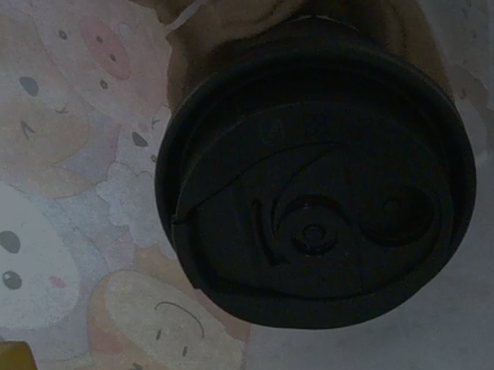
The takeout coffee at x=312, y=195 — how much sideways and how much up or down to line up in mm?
10 millimetres to the right / 12 millimetres up
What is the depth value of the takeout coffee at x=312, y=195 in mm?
about 127 millimetres
